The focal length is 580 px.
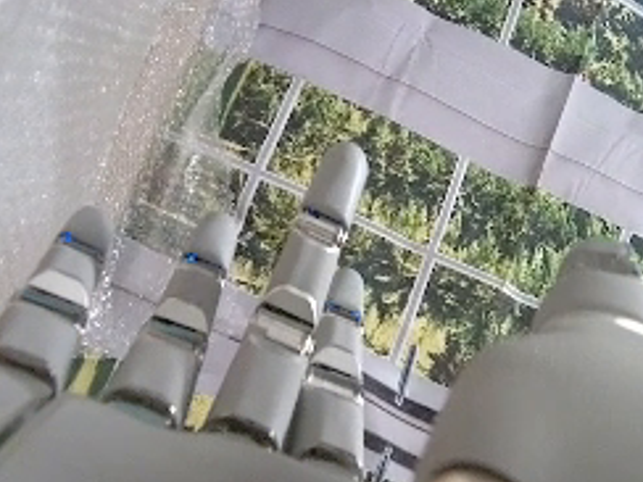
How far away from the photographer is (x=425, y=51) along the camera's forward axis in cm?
69.7

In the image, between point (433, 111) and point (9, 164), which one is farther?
point (433, 111)

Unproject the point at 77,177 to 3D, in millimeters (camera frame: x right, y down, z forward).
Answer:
(-163, -38, 397)

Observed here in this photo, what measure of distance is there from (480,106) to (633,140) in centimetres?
18.5

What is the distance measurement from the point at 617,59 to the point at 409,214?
33.7cm

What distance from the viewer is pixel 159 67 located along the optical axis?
533mm

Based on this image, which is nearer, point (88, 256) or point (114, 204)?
point (88, 256)

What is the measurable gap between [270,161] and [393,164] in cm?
13.3

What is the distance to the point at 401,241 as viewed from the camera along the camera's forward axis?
2.018 feet

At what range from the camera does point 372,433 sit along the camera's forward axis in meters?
0.546

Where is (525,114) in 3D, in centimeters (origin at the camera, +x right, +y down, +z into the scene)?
(23.5, -13.2, 68.5)

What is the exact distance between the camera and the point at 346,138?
0.642 m

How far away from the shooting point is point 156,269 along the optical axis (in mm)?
567

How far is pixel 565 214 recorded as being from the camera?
647 mm

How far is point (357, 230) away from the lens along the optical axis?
24.09 inches

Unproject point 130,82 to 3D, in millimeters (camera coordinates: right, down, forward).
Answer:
(-148, -111, 465)

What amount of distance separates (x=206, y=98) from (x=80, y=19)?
0.900 ft

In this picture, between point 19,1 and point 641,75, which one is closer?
point 19,1

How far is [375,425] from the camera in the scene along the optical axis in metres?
0.550

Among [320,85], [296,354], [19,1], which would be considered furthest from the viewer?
[320,85]

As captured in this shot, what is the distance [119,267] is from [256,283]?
0.131m

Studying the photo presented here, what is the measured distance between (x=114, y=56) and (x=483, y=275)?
40.1cm

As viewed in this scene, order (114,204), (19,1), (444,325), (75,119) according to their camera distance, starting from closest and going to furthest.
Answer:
(19,1) < (75,119) < (114,204) < (444,325)
